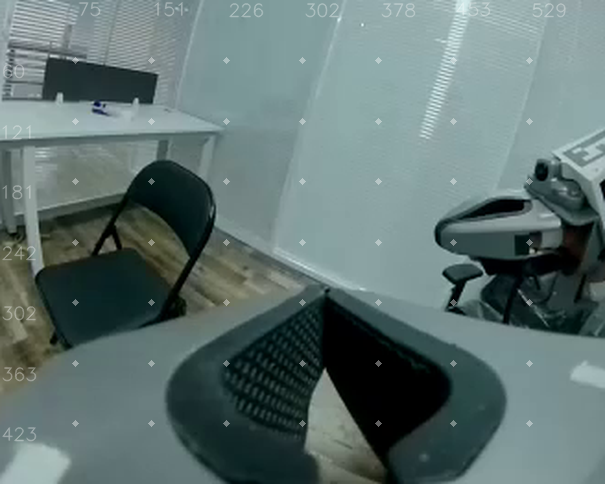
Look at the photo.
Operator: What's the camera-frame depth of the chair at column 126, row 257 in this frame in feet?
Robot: 3
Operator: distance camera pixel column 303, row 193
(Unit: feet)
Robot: 6
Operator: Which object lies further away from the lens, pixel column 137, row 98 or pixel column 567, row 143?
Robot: pixel column 137, row 98
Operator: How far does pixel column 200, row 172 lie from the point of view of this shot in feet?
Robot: 6
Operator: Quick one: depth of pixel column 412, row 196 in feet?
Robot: 5
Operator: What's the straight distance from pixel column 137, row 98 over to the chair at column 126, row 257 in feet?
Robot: 4
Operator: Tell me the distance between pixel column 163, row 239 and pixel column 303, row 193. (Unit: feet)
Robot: 3
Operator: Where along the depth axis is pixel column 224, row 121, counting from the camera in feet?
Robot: 6
